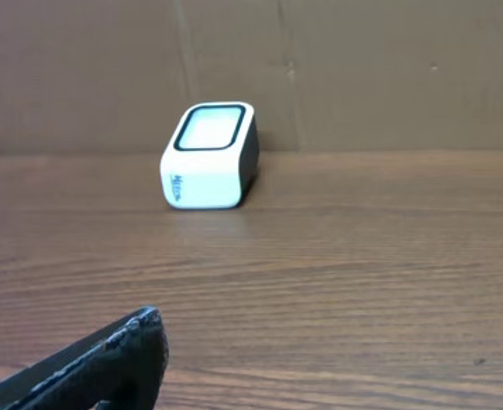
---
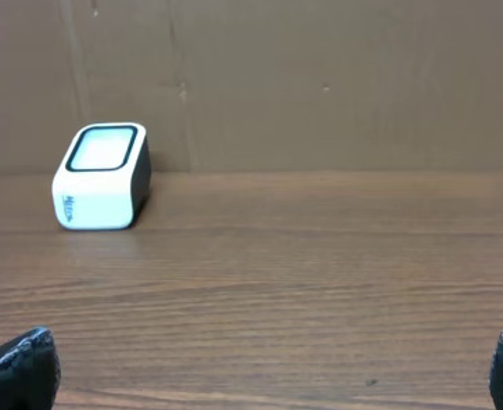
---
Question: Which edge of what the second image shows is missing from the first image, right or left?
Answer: Right

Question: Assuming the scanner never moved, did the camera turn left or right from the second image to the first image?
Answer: Left

